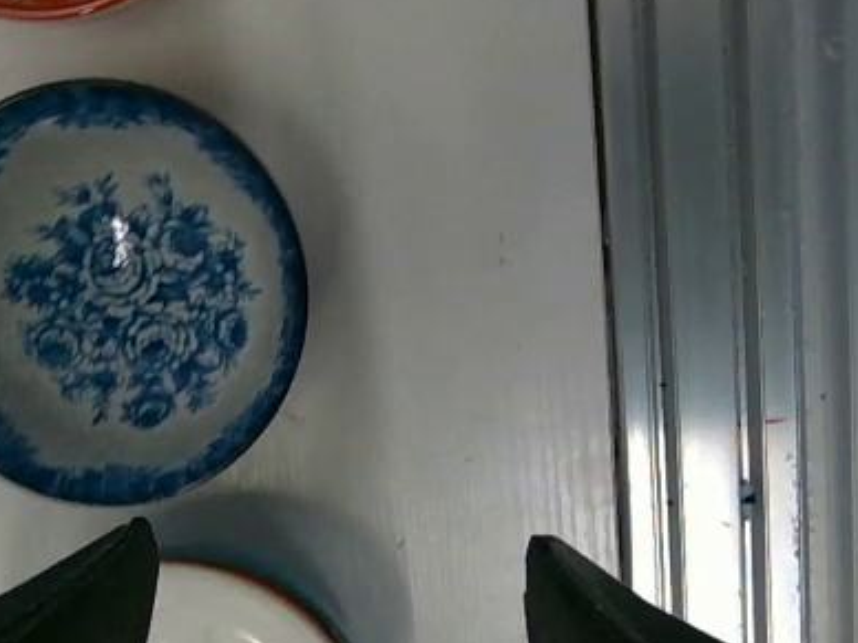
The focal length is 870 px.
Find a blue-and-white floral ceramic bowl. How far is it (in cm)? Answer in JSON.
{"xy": [102, 277], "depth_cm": 28.6}
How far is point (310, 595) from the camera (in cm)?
31.0
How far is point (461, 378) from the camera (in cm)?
29.9
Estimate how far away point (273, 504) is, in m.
0.306
